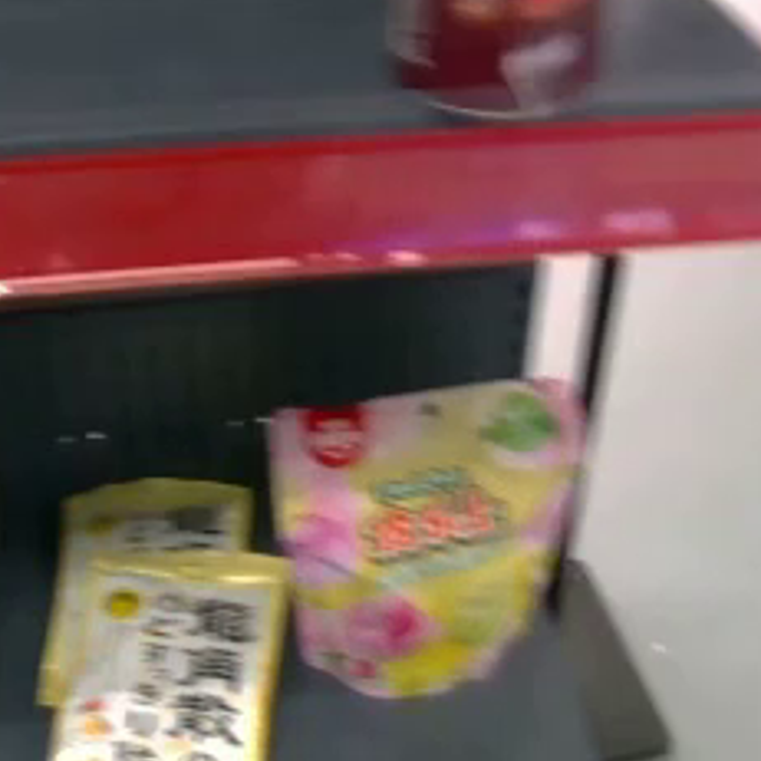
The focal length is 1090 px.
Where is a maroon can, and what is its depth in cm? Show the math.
Pixel: (505, 8)
Opposite edges: (390, 21), (601, 21)
Span in the image = 601 − 390 = 211 px
Actual span ≈ 6.2 cm
Distance = focal length × actual span / span in the image = 1090 × 6.2 / 211 = 32.0 cm
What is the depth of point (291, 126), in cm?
32.3
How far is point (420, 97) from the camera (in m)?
0.333
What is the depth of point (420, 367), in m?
0.777
